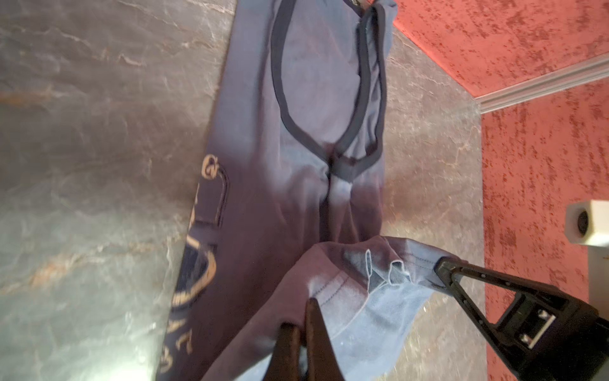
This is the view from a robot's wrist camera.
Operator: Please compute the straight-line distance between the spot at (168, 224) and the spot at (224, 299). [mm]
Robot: Around 76 mm, point to point.
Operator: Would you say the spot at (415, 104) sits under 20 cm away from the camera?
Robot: No
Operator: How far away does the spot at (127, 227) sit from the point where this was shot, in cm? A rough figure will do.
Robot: The camera is 15 cm from the spot at (127, 227).
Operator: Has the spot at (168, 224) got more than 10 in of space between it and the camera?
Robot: No
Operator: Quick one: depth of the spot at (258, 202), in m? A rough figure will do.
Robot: About 0.21 m.
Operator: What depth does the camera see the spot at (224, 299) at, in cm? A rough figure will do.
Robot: About 19 cm from the camera.
